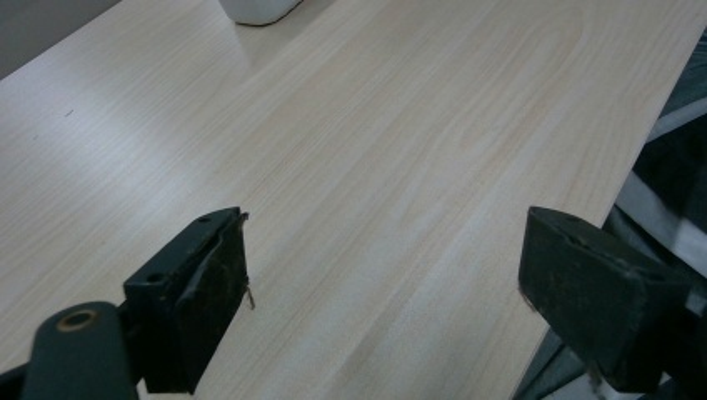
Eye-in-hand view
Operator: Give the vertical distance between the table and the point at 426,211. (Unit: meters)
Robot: 0.000 m
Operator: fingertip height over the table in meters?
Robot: 0.044 m
